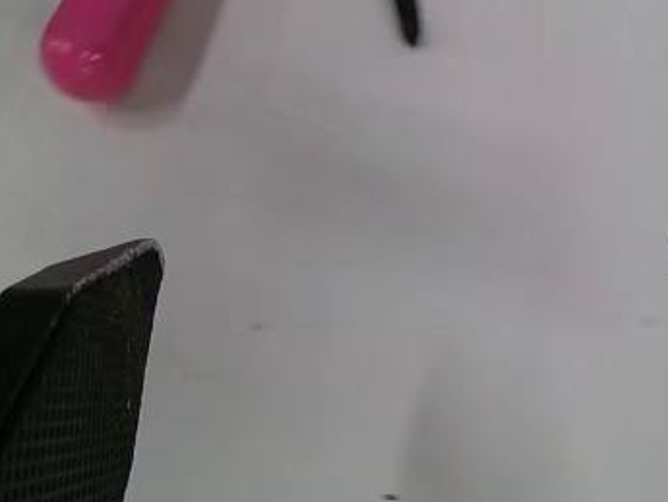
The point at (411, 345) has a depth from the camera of 6.4 in.
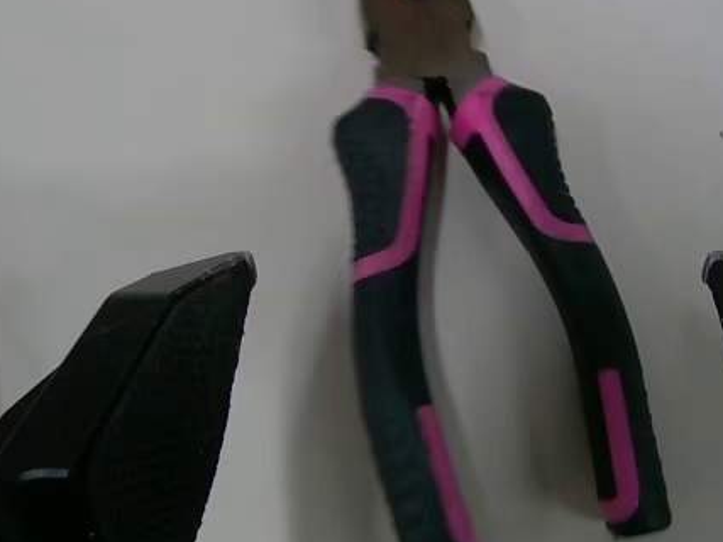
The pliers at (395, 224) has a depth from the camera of 5.0 in.
